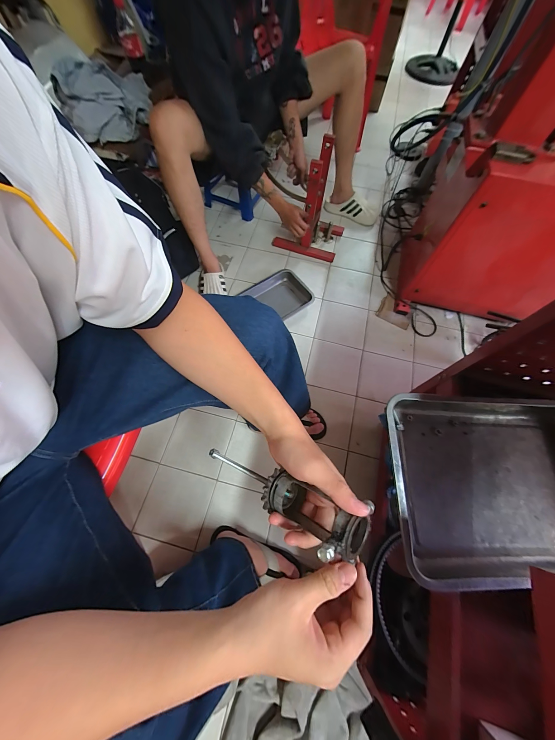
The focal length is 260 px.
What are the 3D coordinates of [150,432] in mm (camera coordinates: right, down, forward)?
(-429, 210, 870)

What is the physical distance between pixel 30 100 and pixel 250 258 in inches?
42.65

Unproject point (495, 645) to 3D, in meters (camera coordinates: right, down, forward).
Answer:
(0.355, 0.448, 0.419)

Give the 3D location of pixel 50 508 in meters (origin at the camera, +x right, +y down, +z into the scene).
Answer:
(-0.311, 0.189, 0.352)

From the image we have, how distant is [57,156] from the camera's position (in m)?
0.172

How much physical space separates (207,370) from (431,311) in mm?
1057

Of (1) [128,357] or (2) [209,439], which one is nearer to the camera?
(1) [128,357]

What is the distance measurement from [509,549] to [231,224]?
54.52 inches

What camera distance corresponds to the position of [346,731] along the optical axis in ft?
1.885

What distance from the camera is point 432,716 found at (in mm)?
428

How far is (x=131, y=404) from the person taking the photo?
40.4 cm

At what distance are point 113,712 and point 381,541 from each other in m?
0.627

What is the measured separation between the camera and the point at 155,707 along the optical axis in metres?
0.209

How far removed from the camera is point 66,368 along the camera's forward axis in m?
0.384

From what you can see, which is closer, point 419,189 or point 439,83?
point 419,189

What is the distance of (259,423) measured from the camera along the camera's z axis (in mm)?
322

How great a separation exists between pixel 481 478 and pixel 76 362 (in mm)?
706

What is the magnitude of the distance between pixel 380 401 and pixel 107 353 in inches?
33.06

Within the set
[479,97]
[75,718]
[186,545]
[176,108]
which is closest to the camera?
[75,718]

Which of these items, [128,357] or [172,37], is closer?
[128,357]

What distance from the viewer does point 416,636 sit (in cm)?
59.0

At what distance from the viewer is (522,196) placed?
28.83 inches

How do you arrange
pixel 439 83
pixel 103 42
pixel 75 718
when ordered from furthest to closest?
1. pixel 439 83
2. pixel 103 42
3. pixel 75 718
